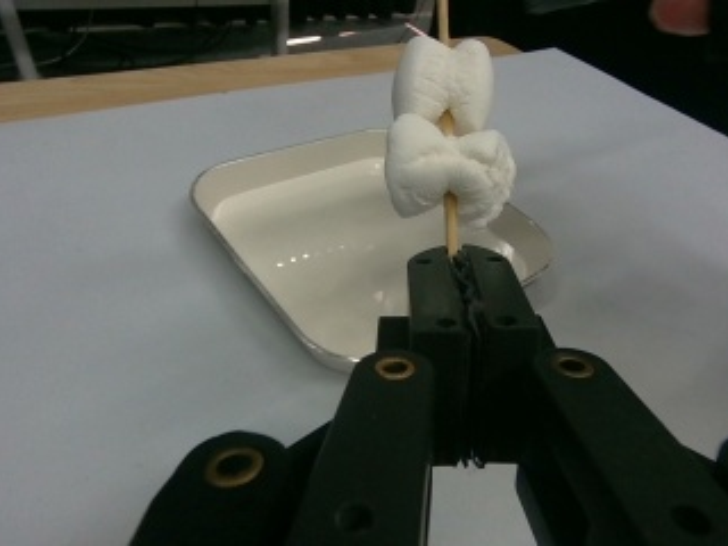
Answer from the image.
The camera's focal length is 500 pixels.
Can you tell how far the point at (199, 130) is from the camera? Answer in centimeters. About 33.0cm
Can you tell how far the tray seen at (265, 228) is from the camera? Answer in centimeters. About 26.6cm
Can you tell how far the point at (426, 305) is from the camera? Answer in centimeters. About 8.4cm
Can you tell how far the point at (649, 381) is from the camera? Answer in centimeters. About 22.2cm
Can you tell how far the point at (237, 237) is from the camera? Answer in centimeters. About 25.8cm
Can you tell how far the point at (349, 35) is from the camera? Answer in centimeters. About 218.9cm
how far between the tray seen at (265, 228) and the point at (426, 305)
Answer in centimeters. About 19.4cm
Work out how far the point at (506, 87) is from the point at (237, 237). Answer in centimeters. About 31.3cm
